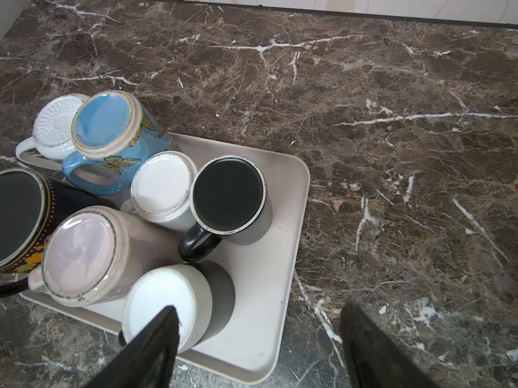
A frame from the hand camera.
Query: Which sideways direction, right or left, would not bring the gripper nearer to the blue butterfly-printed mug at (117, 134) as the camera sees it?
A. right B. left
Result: A
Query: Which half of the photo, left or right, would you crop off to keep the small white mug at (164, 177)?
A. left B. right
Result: B
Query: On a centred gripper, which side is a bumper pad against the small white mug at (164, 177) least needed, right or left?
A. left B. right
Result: B
